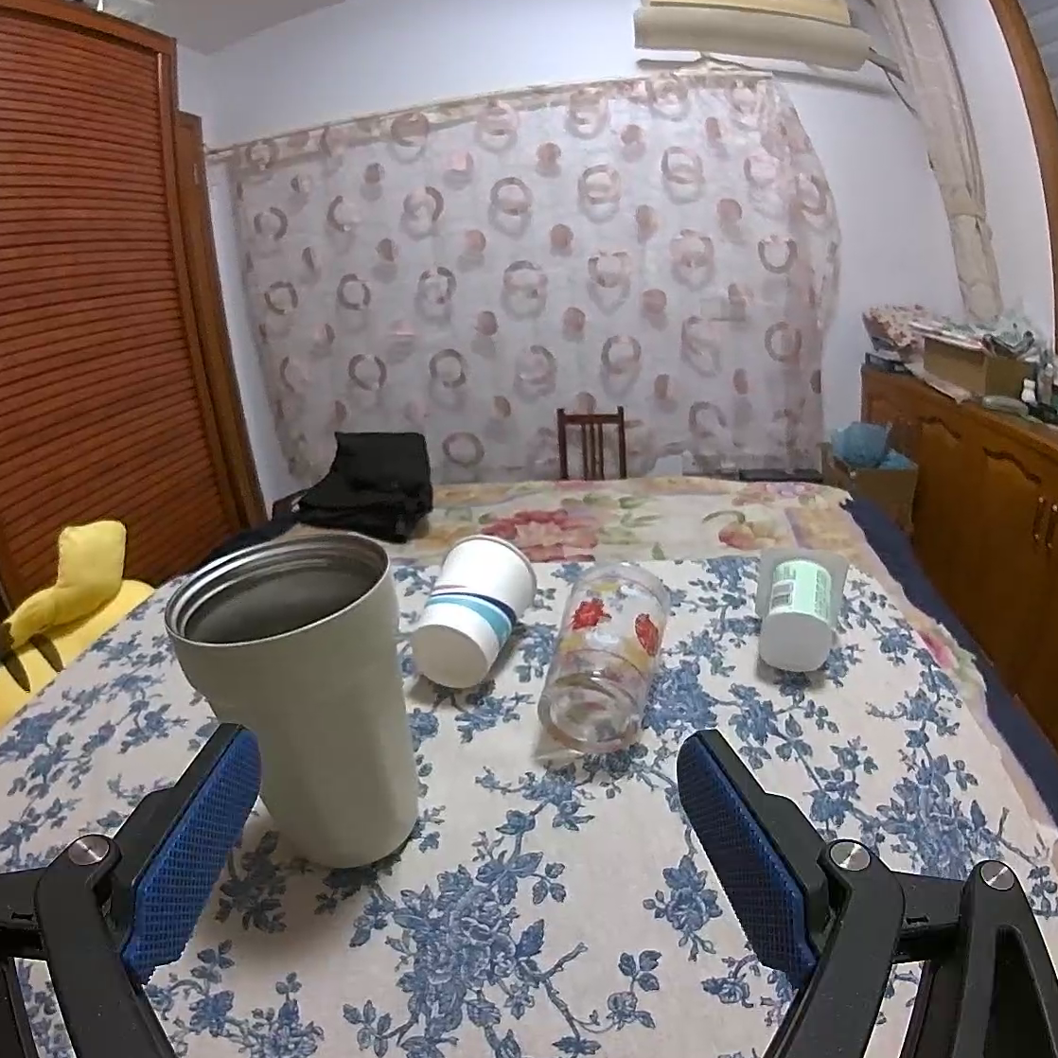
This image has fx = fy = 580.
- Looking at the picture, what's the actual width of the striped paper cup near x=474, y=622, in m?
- About 0.057 m
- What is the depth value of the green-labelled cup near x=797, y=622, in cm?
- About 30.2 cm
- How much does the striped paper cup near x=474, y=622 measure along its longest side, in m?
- About 0.107 m
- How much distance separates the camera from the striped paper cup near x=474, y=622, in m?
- About 0.340 m
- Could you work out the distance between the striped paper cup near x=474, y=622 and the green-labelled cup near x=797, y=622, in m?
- About 0.192 m
